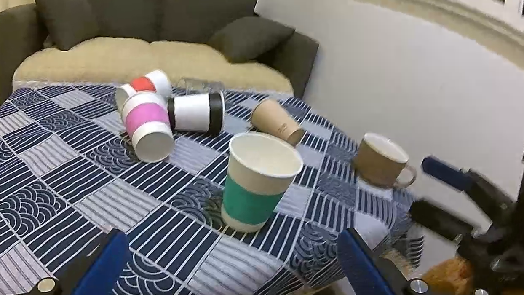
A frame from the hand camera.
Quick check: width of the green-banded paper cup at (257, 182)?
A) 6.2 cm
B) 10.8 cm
A) 6.2 cm
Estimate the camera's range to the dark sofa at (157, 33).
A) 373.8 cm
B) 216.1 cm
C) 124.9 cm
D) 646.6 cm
C) 124.9 cm
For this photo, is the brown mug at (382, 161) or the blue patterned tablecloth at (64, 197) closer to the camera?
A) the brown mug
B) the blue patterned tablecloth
B) the blue patterned tablecloth
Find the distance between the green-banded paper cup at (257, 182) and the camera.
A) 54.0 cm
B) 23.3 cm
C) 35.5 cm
B) 23.3 cm
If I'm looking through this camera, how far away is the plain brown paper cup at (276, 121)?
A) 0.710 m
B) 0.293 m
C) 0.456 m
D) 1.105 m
C) 0.456 m
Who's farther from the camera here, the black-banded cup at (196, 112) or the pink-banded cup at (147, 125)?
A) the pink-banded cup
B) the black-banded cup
B) the black-banded cup
